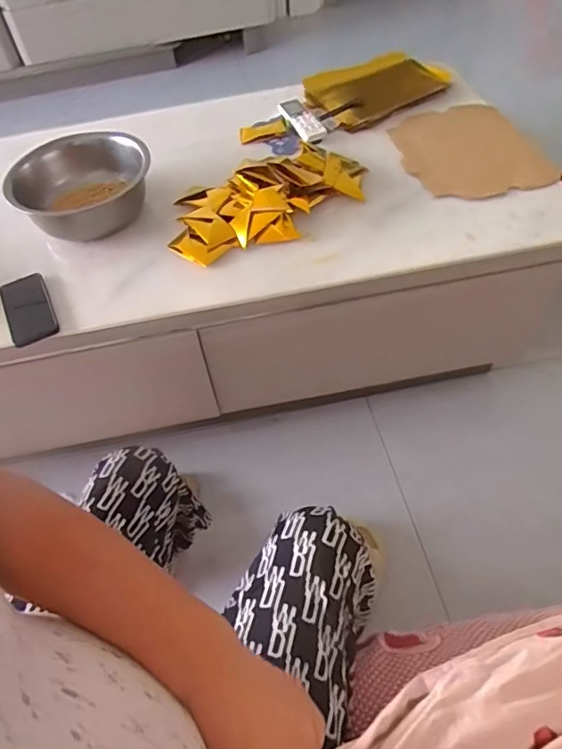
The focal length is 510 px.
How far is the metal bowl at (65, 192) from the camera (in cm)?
101.7
